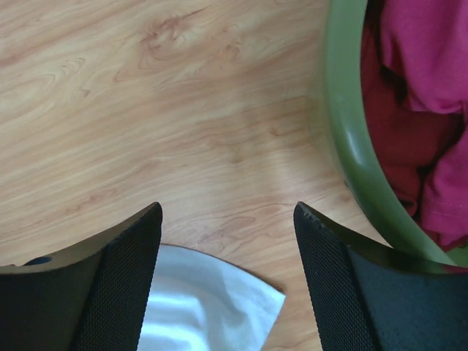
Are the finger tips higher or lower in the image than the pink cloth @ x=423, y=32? The finger tips are lower in the image.
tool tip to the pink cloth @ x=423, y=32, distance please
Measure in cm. About 12.7 cm straight-line.
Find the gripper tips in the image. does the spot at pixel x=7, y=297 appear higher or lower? In the image, the spot at pixel x=7, y=297 appears lower than the gripper tips.
